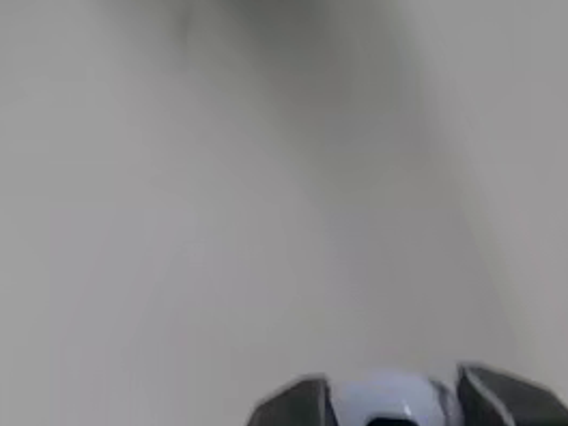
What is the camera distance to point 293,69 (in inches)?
8.65

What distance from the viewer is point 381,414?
9.3cm

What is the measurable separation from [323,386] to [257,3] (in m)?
0.152

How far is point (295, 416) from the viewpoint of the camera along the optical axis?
0.268 ft

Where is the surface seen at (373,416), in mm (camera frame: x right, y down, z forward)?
(10, 23, 93)

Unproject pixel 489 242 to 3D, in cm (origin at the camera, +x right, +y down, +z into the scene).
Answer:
(5.1, 0.7, 20.8)

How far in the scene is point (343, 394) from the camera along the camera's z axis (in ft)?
0.309

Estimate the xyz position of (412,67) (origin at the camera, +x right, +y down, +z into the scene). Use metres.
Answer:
(0.033, -0.037, 0.219)

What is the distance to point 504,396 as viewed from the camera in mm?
85

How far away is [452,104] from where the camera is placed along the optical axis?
0.217m

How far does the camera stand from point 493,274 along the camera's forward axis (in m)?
0.206

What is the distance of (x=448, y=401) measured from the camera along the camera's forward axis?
94mm

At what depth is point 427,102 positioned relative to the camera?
217mm
